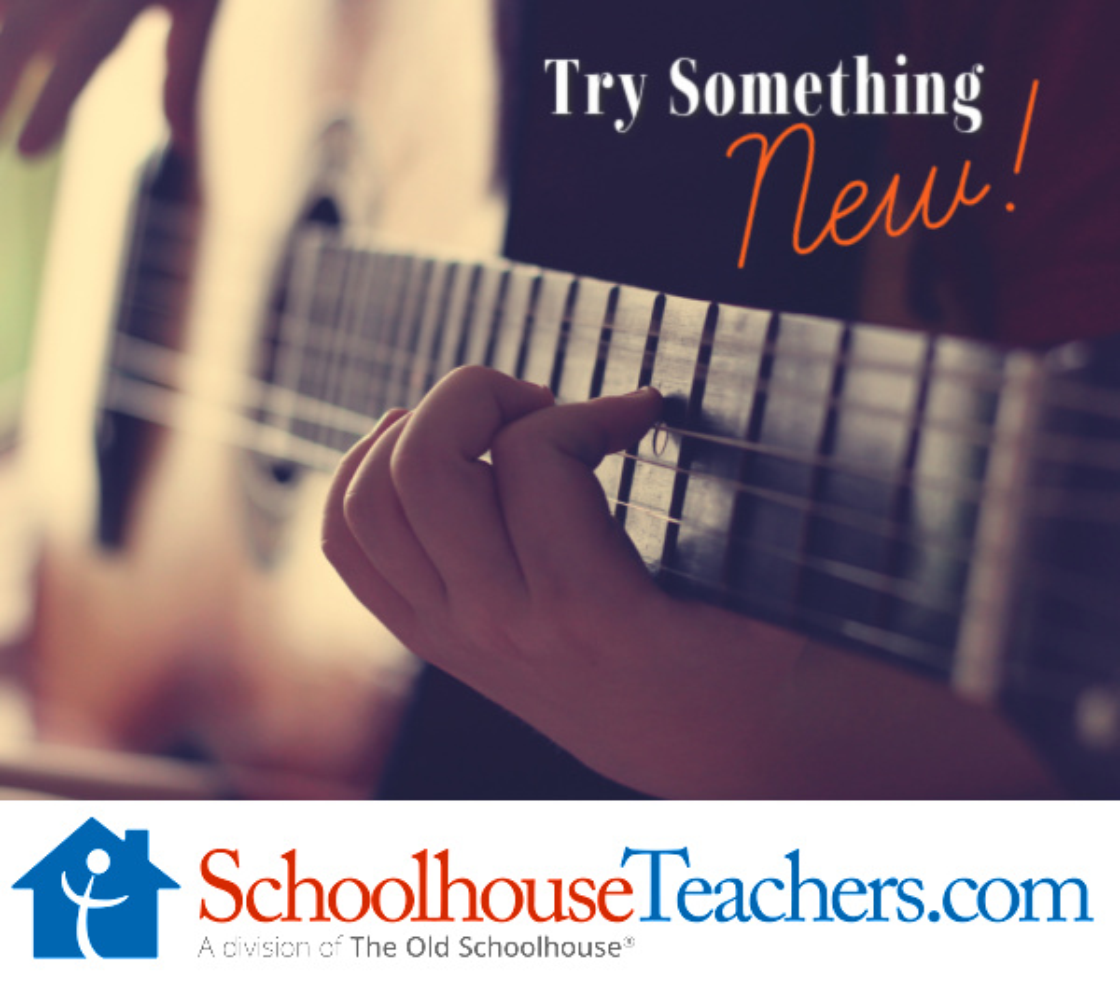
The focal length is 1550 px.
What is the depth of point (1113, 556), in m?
0.24
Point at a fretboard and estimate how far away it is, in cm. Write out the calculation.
Position in the image: (734, 444)
Endpoints: (286, 293), (1014, 540)
Size in pixels = √((1014 − 286)² + (540 − 293)²) = 769 px
Real size ≈ 13.4 cm
Distance = focal length × real size / size in pixels = 1550 × 13.4 / 769 = 27.0 cm
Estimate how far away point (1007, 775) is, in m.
0.26
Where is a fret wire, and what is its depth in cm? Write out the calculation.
Position in the image: (906, 474)
Endpoints: (880, 624), (932, 340)
Size in pixels = √((932 − 880)² + (624 − 340)²) = 289 px
Real size ≈ 4.7 cm
Distance = focal length × real size / size in pixels = 1550 × 4.7 / 289 = 25.2 cm
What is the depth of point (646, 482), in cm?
29.0
